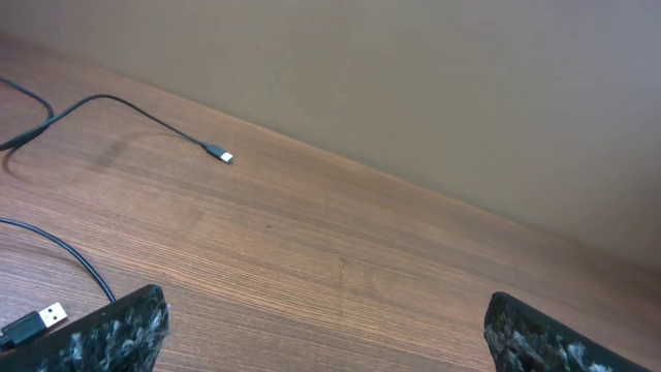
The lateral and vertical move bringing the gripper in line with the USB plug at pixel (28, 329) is 0.190 meters to the left and 0.101 meters down.
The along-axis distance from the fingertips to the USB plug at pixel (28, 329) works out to 0.077 meters.
